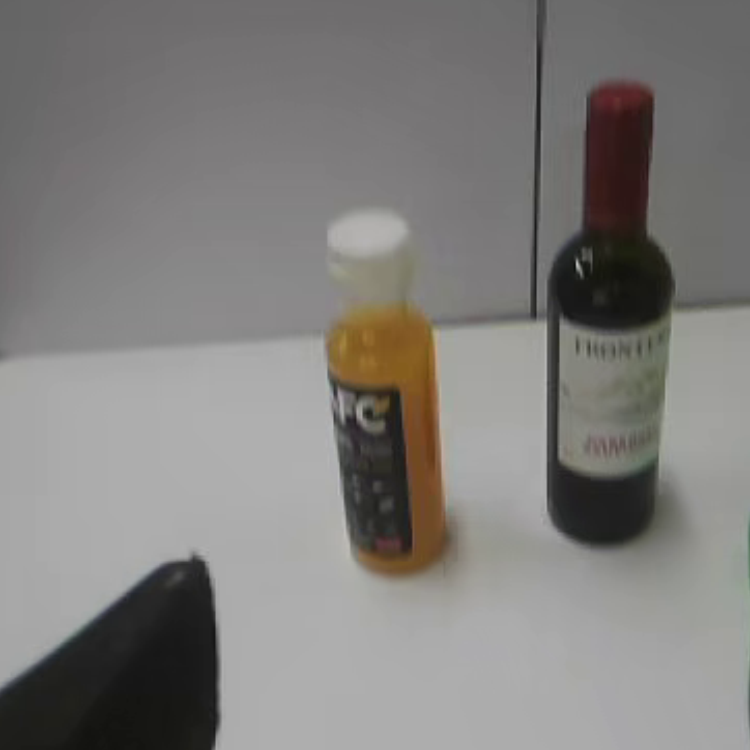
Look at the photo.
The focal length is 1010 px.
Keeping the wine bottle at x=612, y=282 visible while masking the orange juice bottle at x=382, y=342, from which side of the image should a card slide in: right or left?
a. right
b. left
b. left
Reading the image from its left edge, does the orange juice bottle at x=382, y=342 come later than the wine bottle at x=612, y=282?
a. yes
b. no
b. no
